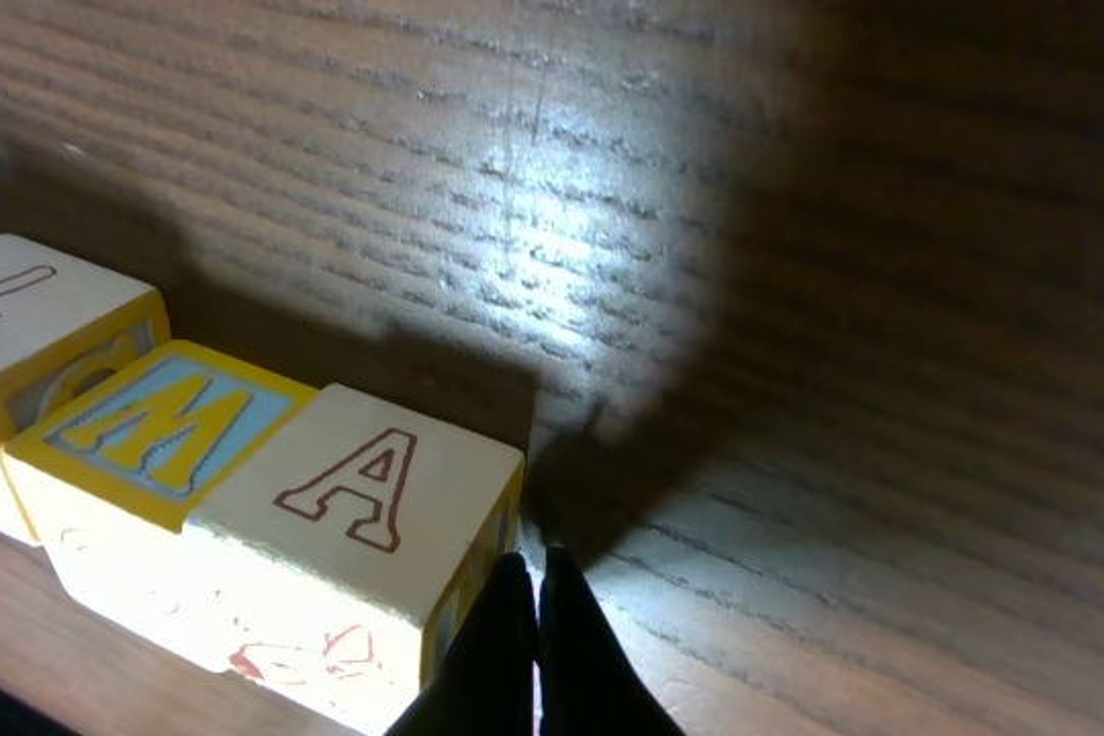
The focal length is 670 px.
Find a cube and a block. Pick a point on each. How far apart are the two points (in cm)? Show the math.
Cube: pixel (119, 463), depth ~ 8.2 cm
Block: pixel (15, 324), depth ~ 8.7 cm
Offset in the image plane ~ 2.5 cm
Depth offset = 8.7 - 8.2 = 0.5 cm
Distance = sqrt(offset in the image plane**2 + depth offset**2) = sqrt(2.5**2 + 0.5**2) = 2.5 cm
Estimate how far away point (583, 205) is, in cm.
6.7
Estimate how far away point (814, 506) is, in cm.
7.6
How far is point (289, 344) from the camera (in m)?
0.094
